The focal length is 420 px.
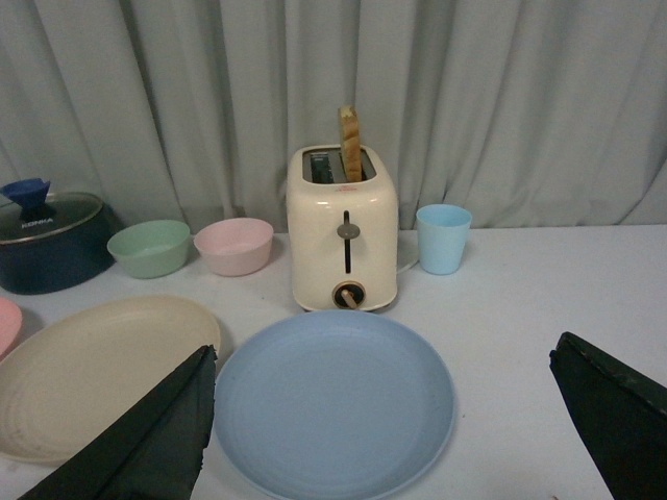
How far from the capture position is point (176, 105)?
0.598 meters

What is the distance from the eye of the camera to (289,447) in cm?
36.5

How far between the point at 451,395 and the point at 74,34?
62.3cm

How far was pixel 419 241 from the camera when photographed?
23.94 inches

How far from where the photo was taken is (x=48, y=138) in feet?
2.023

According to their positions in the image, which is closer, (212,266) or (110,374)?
(110,374)

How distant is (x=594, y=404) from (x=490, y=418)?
1.117 ft

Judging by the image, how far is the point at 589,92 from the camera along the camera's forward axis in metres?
0.585

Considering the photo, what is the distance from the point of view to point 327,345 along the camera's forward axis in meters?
0.476

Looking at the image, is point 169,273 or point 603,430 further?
point 169,273

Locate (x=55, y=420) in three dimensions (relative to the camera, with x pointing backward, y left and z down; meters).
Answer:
(-0.396, 0.268, 0.160)

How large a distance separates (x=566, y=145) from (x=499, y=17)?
0.747 feet

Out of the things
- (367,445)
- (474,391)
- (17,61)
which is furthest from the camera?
(17,61)

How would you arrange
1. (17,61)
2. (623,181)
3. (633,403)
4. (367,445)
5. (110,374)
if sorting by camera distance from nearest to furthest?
1. (633,403)
2. (367,445)
3. (110,374)
4. (17,61)
5. (623,181)

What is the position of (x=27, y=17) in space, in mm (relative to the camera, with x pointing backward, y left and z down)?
(-528, 392, -305)

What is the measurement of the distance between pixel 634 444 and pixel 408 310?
18.17 inches

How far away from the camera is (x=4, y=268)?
0.560 metres

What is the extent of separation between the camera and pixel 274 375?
436 millimetres

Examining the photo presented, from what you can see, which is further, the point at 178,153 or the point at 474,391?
the point at 178,153

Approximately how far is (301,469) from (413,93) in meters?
0.498

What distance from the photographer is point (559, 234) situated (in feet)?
2.292

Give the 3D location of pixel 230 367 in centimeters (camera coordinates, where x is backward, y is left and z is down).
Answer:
(-42.4, 10.6, 11.5)

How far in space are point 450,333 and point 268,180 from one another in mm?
362
